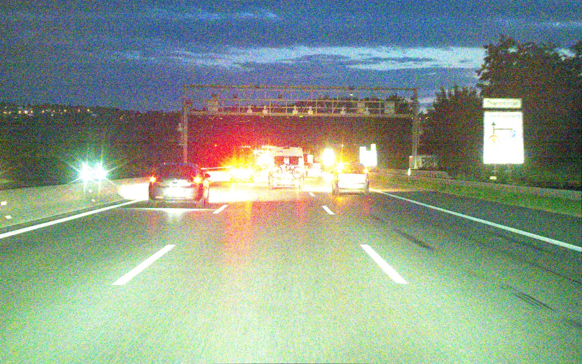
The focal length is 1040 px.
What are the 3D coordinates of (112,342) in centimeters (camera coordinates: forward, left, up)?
(875, 149, -137)

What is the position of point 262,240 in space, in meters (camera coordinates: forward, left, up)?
(19.81, 0.51, -1.17)

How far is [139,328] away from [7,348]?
1.39 meters

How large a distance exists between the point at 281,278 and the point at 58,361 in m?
5.86

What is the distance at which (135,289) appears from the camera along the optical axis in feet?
40.0

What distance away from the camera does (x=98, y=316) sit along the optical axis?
1001 centimetres

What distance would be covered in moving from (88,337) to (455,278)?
6116mm

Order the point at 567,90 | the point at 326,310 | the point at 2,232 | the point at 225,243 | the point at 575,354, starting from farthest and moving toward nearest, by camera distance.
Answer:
the point at 567,90, the point at 2,232, the point at 225,243, the point at 326,310, the point at 575,354

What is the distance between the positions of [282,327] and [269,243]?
9.48 m

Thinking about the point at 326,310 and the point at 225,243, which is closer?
the point at 326,310

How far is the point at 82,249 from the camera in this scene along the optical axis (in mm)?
17532

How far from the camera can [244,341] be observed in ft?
28.8

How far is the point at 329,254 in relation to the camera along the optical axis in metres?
16.8

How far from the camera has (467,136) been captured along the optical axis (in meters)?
78.4

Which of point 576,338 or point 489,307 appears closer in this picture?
point 576,338

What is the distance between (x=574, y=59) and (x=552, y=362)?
53.6 metres

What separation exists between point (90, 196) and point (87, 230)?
35.0 feet

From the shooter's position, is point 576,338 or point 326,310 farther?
point 326,310

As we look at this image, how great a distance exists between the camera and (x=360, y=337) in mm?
9006

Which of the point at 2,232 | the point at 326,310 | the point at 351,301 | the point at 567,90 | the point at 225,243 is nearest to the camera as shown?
the point at 326,310

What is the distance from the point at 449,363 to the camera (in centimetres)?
790

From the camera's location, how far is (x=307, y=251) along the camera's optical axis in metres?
17.4

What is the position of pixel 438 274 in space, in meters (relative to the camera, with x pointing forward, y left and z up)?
(14.12, -2.03, -1.29)
